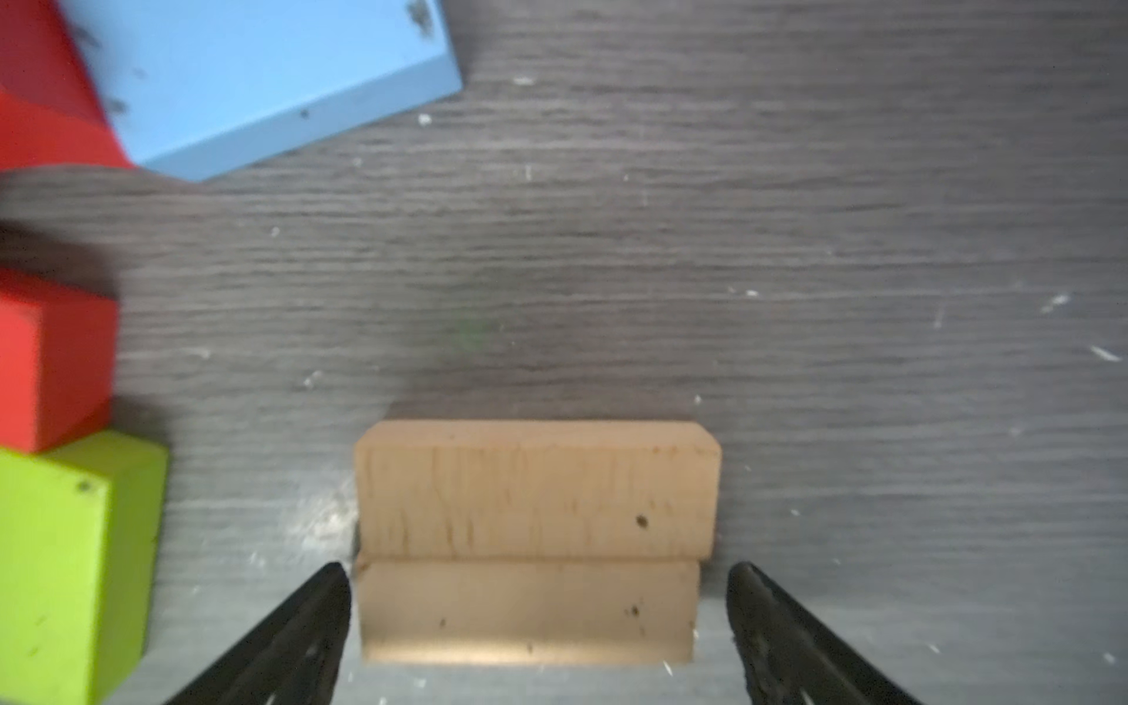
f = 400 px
> please estimate depth for the red cube
(A) 15.4cm
(B) 8.7cm
(B)
> From end to end, how long is the short tan wooden block located at 464,488?
(A) 3.6cm
(B) 7.4cm
(B)
> Estimate the distance between the camera and the short tan wooden block located at 464,488.
(A) 3.3cm
(B) 8.1cm
(C) 5.2cm
(B)
